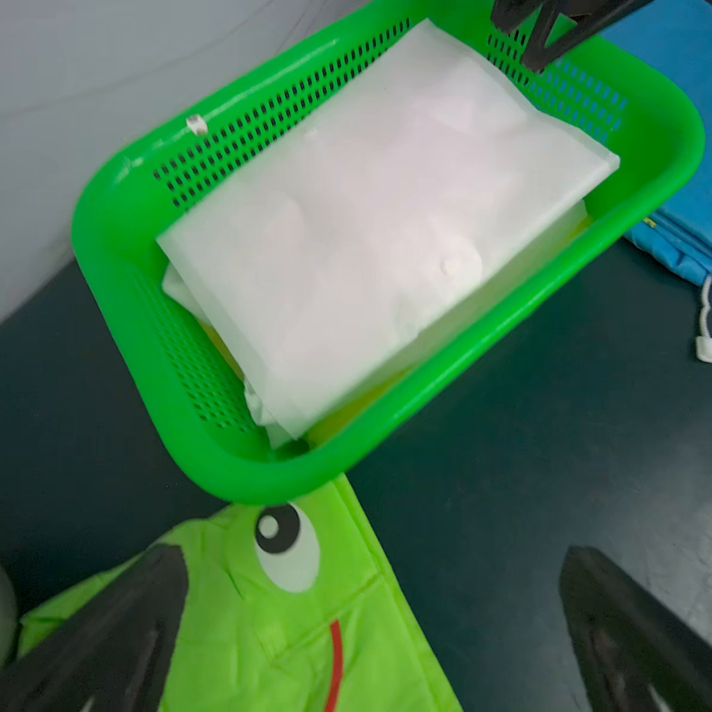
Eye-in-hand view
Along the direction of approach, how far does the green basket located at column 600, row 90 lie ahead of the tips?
It's 10in.
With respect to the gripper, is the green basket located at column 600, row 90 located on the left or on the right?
I'd say right.
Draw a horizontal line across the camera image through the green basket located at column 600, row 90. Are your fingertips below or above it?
The fingertips appear below the green basket located at column 600, row 90 in the camera image.
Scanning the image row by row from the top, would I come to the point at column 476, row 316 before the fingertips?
Yes.
